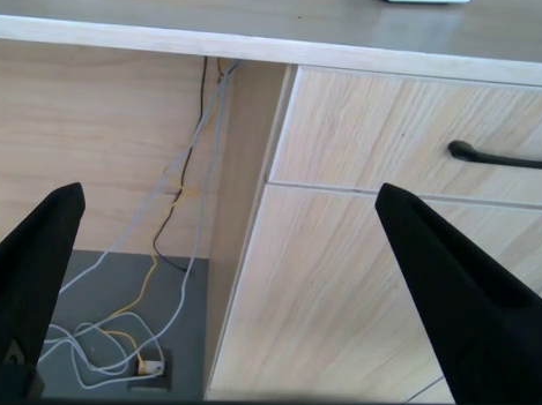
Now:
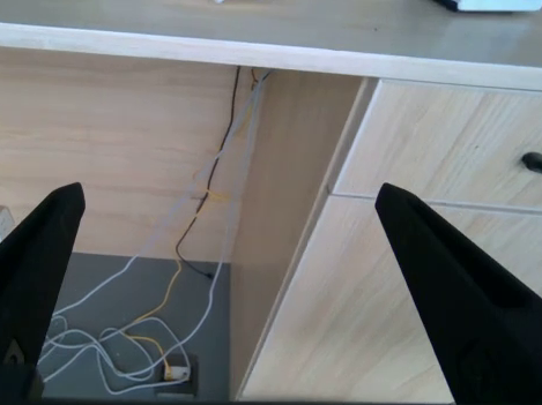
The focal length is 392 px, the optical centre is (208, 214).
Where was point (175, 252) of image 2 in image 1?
[151, 247]
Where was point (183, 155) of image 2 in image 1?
[156, 149]
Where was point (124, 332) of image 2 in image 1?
[99, 327]
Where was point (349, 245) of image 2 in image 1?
[293, 235]
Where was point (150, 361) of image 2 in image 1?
[125, 356]
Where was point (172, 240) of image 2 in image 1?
[148, 235]
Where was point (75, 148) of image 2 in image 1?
[48, 142]
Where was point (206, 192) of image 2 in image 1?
[180, 187]
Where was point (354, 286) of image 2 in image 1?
[304, 277]
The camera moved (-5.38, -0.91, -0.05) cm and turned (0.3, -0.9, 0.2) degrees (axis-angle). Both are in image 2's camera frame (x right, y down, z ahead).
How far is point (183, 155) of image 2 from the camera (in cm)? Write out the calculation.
Same point in image 1: (156, 149)
Lens distortion: small
With the camera's turn undone = (156, 149) rotated by (-0.3, 0.9, -0.2) degrees = (162, 151)
Disparity in x = 162 − 183 = -21 px
Pixels from centre = 162 − 208 = -46 px
Depth = (focal length × move right − pixels from centre × move ahead) / disparity = (392 × (-5.38) − (-46) × (-0.05)) / (-21) = (-2108.96 − 2.3) / (-21) = -2111.26 / (-21) = 100.5 cm
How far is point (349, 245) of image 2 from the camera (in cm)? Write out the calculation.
Same point in image 1: (293, 235)
Lens distortion: small
With the camera's turn undone = (293, 235) rotated by (-0.3, 0.9, -0.2) degrees = (300, 237)
Disparity in x = 300 − 349 = -49 px
Pixels from centre = 300 − 208 = 92 px
Depth = (focal length × move right − pixels from centre × move ahead) / disparity = (392 × (-5.38) − 92 × (-0.05)) / (-49) = (-2108.96 − (-4.6)) / (-49) = -2104.36 / (-49) = 42.9 cm
